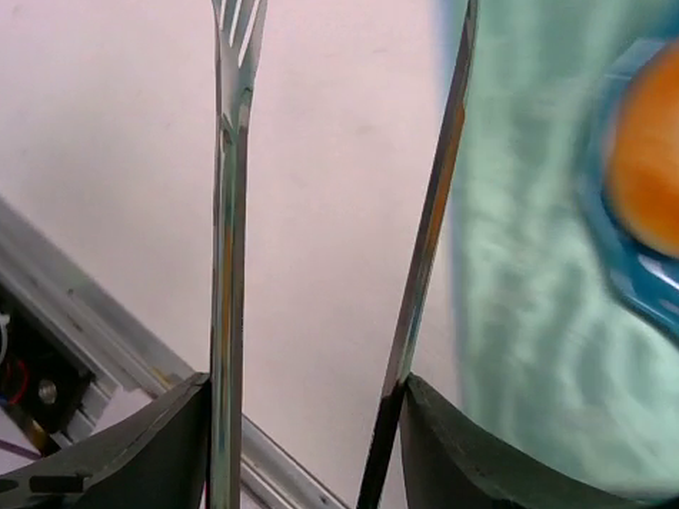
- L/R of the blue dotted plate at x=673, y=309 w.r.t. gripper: right
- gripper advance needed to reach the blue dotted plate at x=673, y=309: 0.093 m
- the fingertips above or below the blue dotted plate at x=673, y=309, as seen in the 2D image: below
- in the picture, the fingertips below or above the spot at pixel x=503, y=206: below
